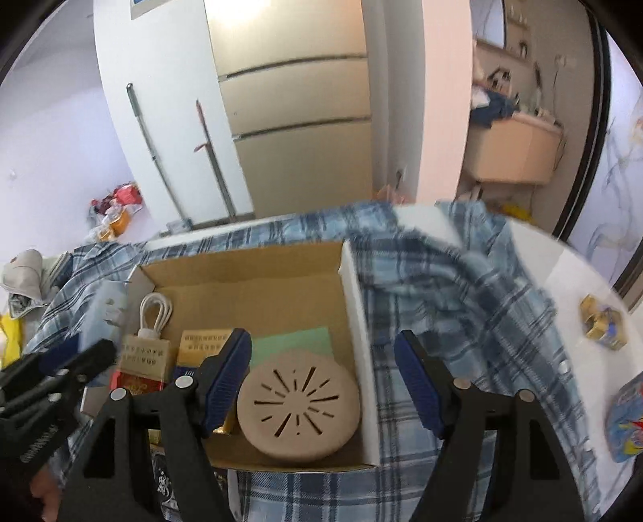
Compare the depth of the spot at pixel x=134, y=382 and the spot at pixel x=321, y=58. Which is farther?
the spot at pixel x=321, y=58
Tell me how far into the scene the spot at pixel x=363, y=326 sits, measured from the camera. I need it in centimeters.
16.4 cm
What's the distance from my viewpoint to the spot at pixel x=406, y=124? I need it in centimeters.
103.1 cm
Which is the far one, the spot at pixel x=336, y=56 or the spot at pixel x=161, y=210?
the spot at pixel x=161, y=210
